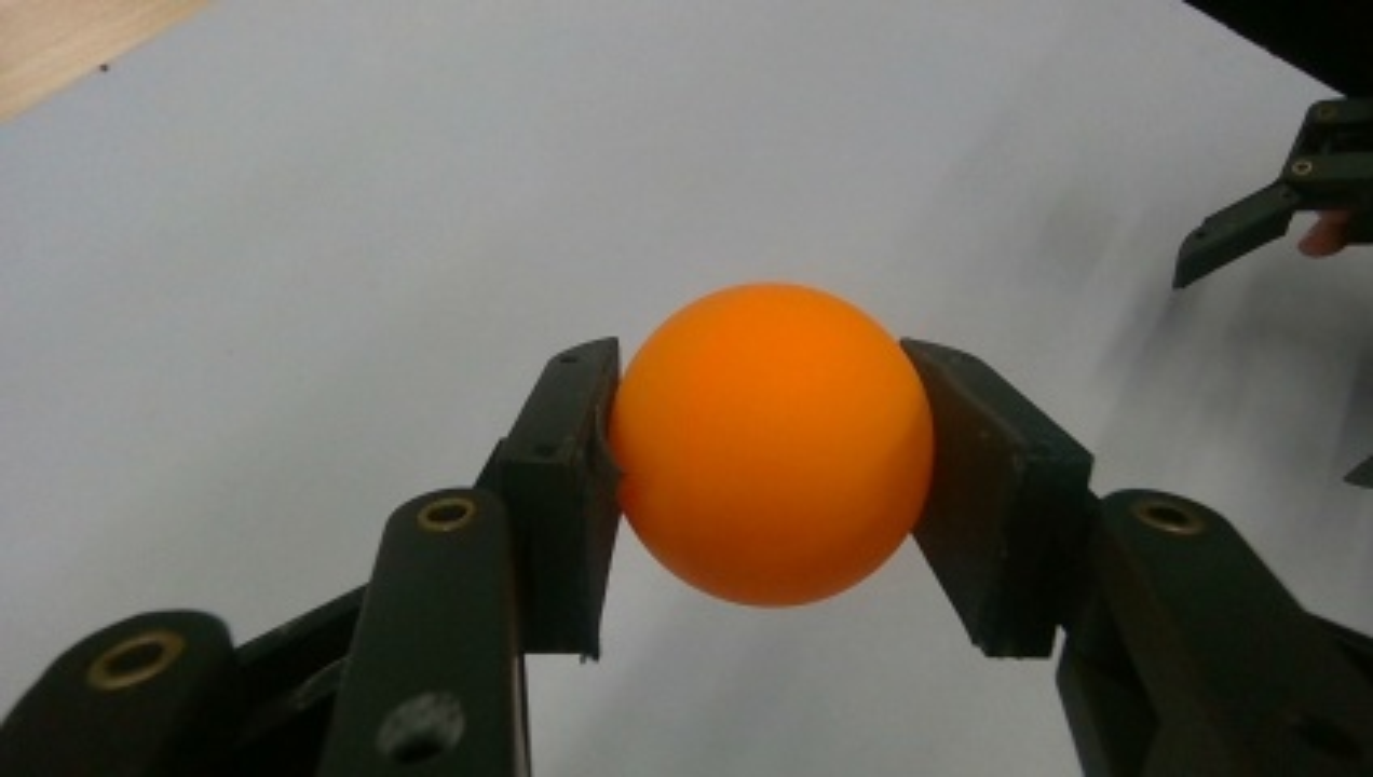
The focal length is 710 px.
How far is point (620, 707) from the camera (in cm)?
19.9
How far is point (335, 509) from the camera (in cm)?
20.6
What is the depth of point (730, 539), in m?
0.085
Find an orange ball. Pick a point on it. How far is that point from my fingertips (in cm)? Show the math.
Where the fingertips would meet: at (749, 401), depth ≈ 11.2 cm
Orange ball: at (769, 419), depth ≈ 8.3 cm
Ahead = object depth - fingertip depth = 8.3 - 11.2 = -2.9 cm
Right of the fingertips ≈ 0.0 cm
Down from the fingertips ≈ 0.2 cm
Straight-line distance = sqrt(ahead^2 + right^2 + down^2) = sqrt((-2.9)^2 + 0.0^2 + 0.2^2) = 2.9 cm
